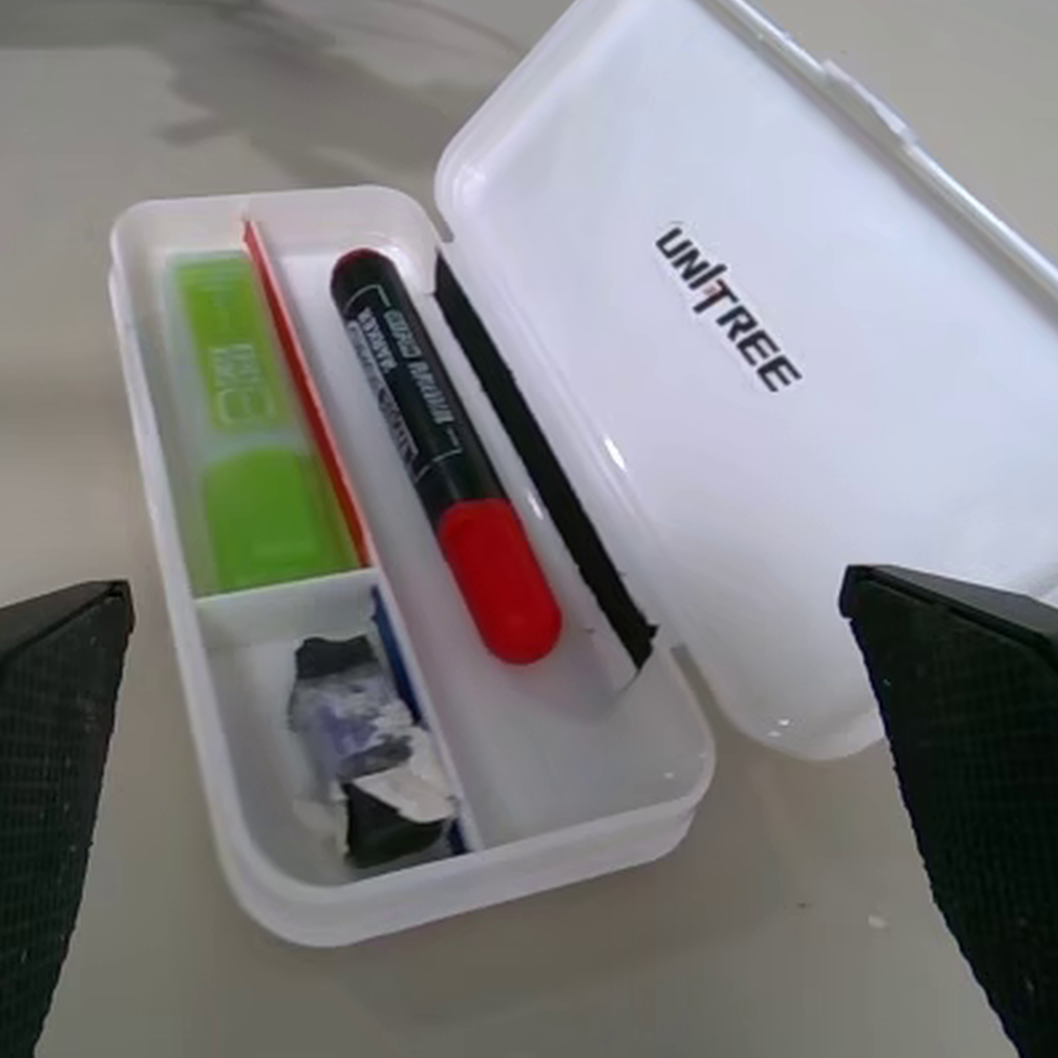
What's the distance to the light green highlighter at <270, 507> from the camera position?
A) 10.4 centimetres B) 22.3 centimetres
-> B
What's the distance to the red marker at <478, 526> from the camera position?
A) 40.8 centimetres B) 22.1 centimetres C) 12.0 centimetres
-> B
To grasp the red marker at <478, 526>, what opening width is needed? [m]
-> 0.017 metres
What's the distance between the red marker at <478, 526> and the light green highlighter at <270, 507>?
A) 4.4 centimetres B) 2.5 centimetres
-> A
